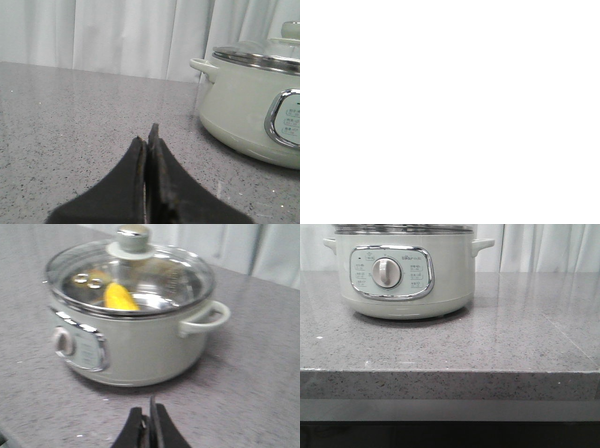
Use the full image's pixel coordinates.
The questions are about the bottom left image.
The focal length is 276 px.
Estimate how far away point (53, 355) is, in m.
0.47
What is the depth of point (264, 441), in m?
0.35
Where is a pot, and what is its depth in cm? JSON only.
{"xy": [134, 344], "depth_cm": 33.8}
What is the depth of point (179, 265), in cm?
46.5
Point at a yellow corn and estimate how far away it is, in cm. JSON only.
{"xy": [119, 296], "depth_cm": 44.3}
